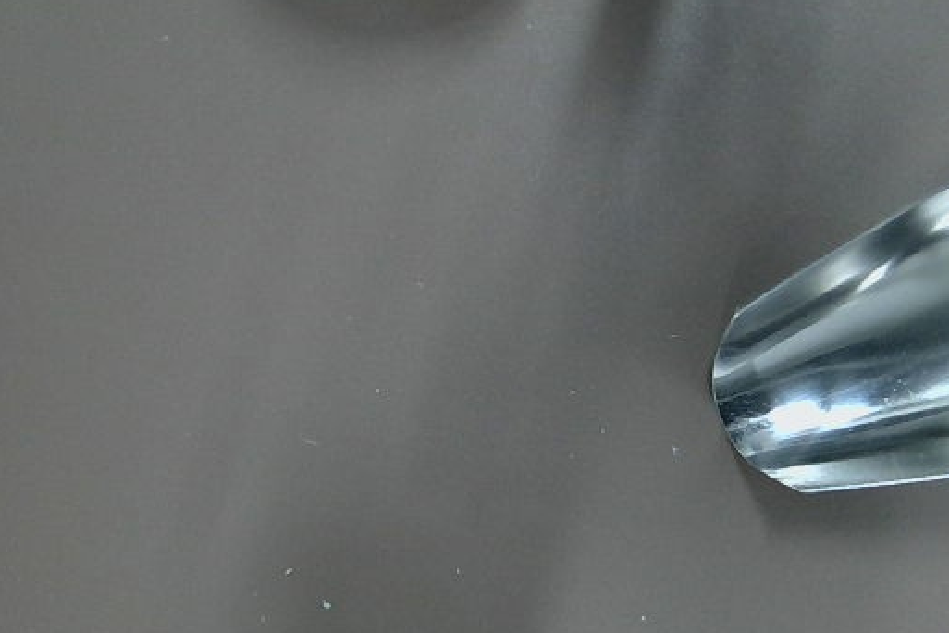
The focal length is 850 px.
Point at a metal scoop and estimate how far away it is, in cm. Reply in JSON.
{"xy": [920, 356], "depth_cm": 29.9}
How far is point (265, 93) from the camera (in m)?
0.347
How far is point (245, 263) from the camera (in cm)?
34.1
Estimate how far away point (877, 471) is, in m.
0.298
